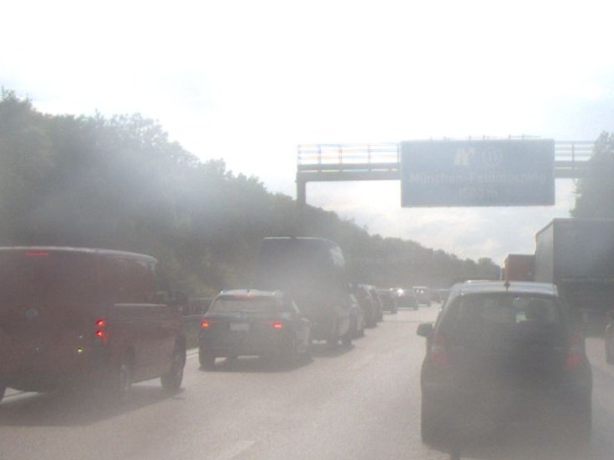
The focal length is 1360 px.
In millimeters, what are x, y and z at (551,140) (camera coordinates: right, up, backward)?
(12654, 4484, -69839)

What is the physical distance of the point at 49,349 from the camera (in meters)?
16.9

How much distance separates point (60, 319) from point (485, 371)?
6046 mm

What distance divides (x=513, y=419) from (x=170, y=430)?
155 inches

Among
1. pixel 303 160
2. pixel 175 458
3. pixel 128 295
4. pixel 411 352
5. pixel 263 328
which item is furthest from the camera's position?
pixel 303 160

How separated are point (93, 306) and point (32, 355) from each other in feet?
2.97

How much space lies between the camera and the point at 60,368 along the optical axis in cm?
1684

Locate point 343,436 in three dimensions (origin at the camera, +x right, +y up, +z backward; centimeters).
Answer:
(38, -205, -1416)

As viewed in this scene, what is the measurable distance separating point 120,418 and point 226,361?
9.05 meters

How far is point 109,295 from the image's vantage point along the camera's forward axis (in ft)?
56.2

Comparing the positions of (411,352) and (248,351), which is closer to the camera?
(411,352)

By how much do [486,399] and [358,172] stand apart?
58.5 m

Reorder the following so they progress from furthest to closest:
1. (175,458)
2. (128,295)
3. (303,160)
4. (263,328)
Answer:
(303,160)
(263,328)
(128,295)
(175,458)

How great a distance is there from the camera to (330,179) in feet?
233

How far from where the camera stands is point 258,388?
838 inches

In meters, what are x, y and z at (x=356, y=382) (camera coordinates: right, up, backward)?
(0.81, -2.39, -22.36)

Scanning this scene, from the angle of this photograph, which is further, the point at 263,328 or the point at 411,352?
the point at 263,328

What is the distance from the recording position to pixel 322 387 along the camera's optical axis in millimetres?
21329

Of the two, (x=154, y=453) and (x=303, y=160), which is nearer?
(x=154, y=453)

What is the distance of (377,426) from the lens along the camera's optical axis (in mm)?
15206

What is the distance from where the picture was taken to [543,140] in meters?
69.9

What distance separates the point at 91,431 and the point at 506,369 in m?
4.58

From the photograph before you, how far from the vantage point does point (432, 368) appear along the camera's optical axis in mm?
13118
